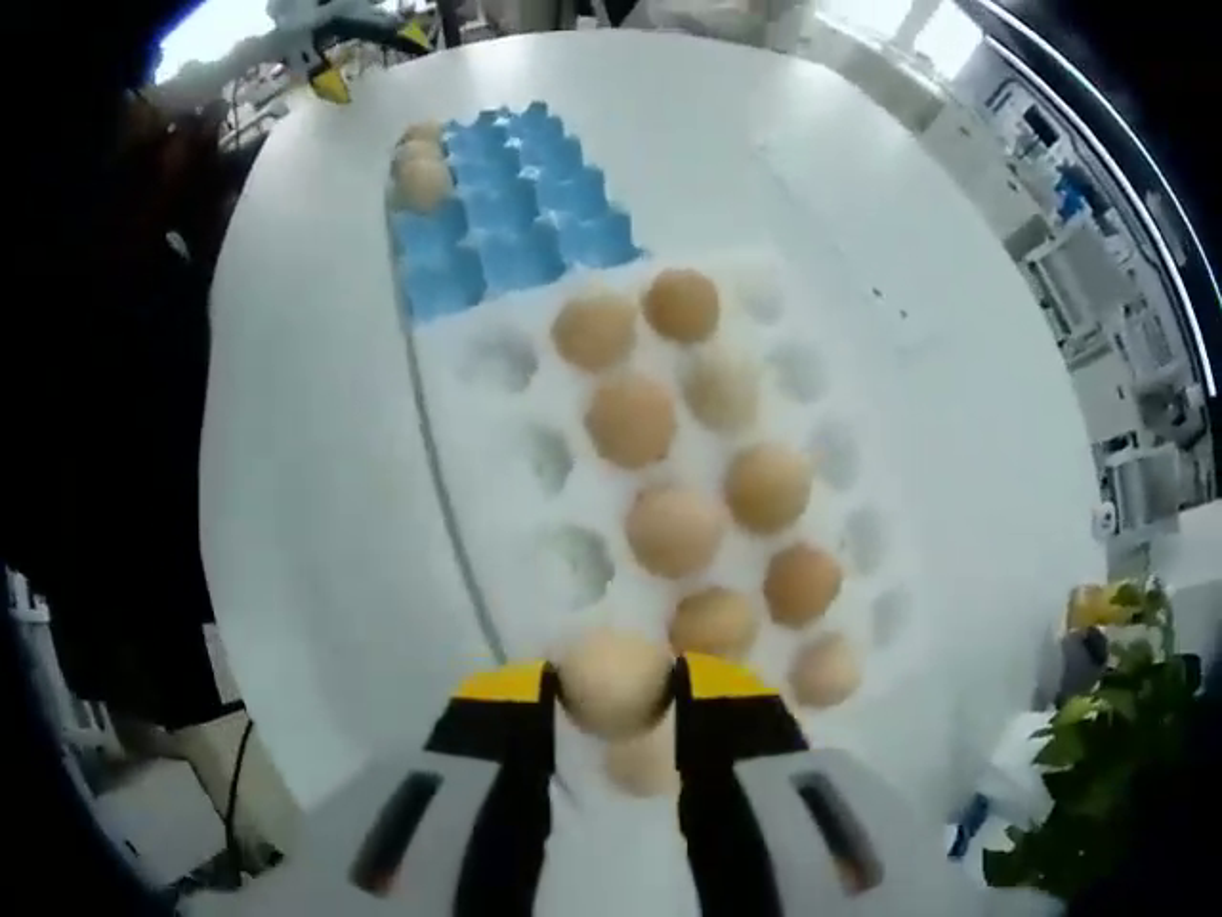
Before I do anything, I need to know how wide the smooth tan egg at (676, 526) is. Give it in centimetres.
4.2 centimetres
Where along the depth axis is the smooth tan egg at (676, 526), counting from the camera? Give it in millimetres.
169 millimetres
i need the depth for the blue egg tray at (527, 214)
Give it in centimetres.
21.2 centimetres
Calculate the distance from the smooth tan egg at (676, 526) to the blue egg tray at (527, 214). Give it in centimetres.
20.7 centimetres
